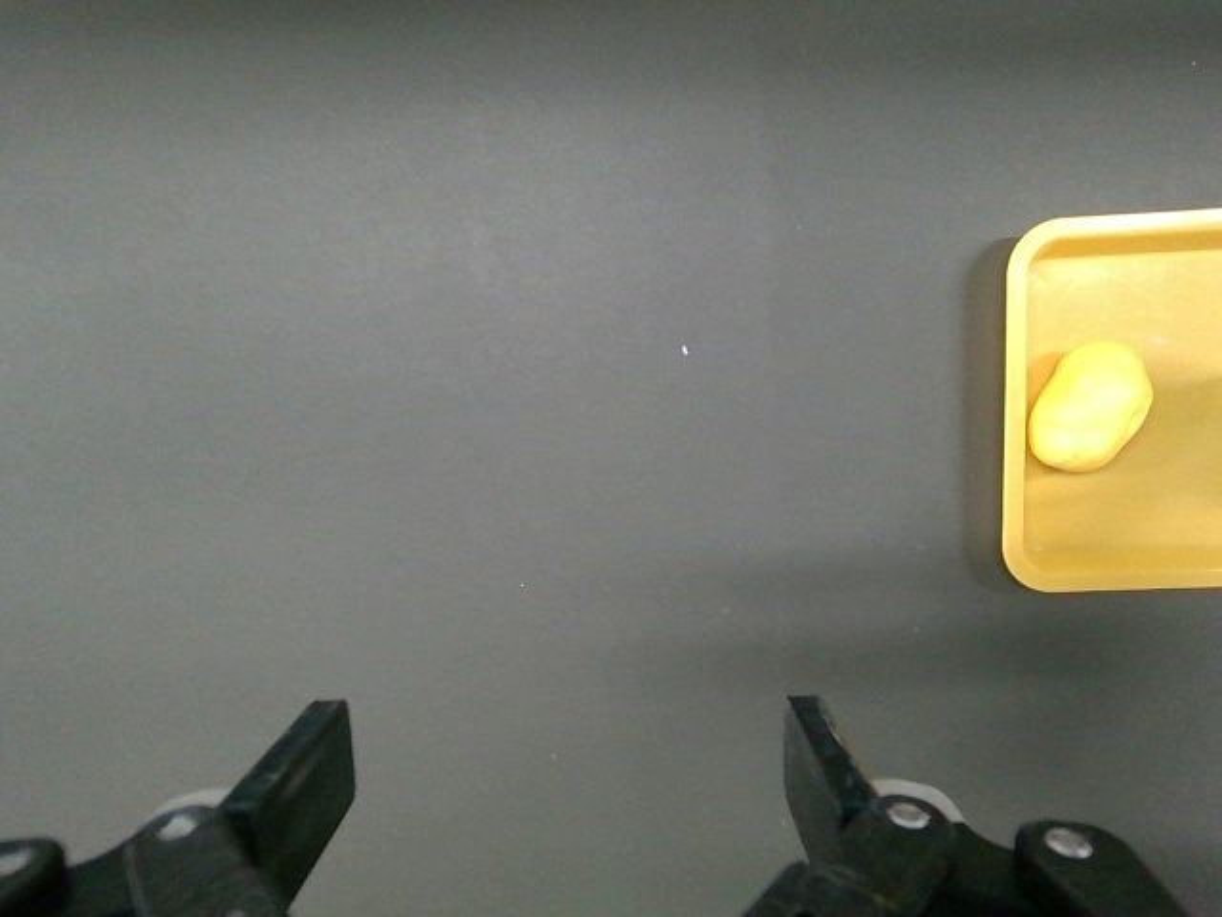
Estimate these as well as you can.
How wide do my fingers need to spread to hold the potato?
[1] 33mm
[2] 17mm
[3] 67mm
Answer: 3
Quick question, how long is the potato?
[1] 96mm
[2] 30mm
[3] 54mm
[4] 17mm
Answer: 1
What's the camera's distance to the tray?
[1] 329mm
[2] 203mm
[3] 533mm
[4] 126mm
Answer: 3
Say the depth of the potato.
[1] 1044mm
[2] 499mm
Answer: 2
